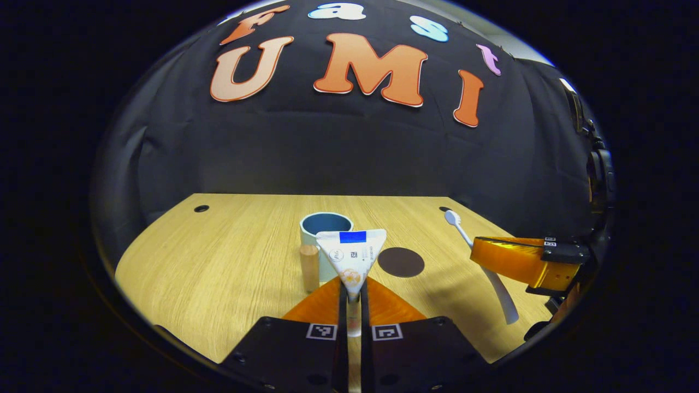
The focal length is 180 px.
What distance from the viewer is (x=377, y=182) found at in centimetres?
63.3

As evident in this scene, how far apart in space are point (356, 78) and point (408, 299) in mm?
652

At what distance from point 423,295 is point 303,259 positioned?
0.199 meters

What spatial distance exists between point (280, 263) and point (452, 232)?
0.437 m

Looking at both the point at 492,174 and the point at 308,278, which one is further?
the point at 492,174

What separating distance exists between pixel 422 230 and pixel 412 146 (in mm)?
346

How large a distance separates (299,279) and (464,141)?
78.2 centimetres

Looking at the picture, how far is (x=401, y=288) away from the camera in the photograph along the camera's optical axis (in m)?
0.242

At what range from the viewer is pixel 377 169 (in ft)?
1.992

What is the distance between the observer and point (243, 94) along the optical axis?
0.390 m

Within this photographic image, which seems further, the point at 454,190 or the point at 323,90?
the point at 454,190

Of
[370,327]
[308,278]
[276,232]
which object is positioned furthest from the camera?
[276,232]

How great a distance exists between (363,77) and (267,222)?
569mm

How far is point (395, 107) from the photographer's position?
1.624 ft

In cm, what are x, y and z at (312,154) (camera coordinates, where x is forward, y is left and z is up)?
(54.8, 12.2, 17.6)

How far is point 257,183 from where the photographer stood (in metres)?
0.567

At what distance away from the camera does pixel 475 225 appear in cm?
46.9

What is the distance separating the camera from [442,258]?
12.46 inches

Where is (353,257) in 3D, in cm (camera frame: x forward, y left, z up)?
(12.4, -0.3, -4.7)

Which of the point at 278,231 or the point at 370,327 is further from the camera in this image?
the point at 278,231

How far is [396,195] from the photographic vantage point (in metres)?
0.669

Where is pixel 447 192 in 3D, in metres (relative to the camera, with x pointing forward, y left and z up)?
(0.700, -0.442, 0.045)

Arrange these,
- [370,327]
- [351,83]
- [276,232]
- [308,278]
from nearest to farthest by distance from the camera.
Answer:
[370,327], [308,278], [276,232], [351,83]
